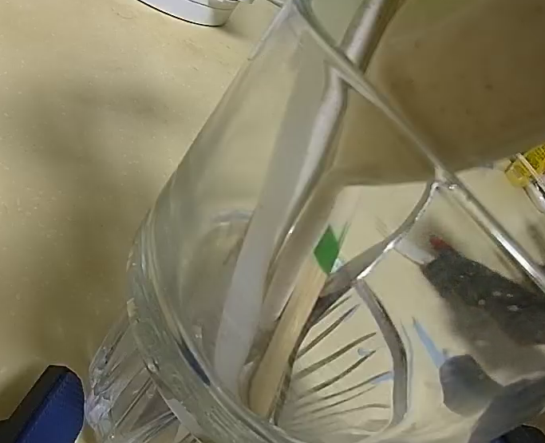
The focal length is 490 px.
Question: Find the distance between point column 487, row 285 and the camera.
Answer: 5.4 centimetres

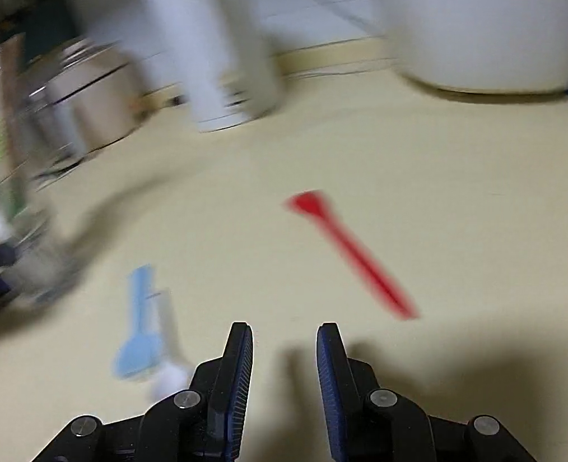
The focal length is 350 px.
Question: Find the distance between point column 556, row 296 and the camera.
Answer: 13.2 centimetres

